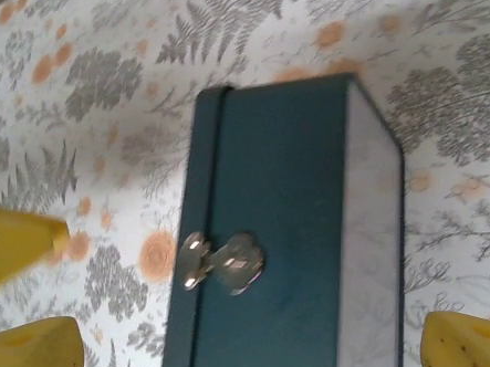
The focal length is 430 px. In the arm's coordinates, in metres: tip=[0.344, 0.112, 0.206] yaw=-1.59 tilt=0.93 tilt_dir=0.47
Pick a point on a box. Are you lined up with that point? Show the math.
Box: pixel (283, 344)
Where the gripper would land if lowered straight down: (427, 325)
Error right in the image ≈ -0.027 m
Error up in the image ≈ -0.006 m
Image right, in the arm's axes = (cos(yaw), sin(yaw)) = (cos(-1.59), sin(-1.59)) = (-0.019, -1.000)
Image up, in the arm's axes = (-sin(yaw), cos(yaw)) = (1.000, -0.019)
Move = error right × image right + error up × image up = -0.027 × (-0.019, -1.000) + (-0.006) × (1.000, -0.019) = (-0.005, 0.027) m
New position = tip + move = (0.344, 0.112) + (-0.005, 0.027) = (0.339, 0.139) m
Distance to move = √((-0.005)² + 0.027²) = 0.027 m
Lined up (within 0.02 m)? 0.027 ≥ 0.02, so no
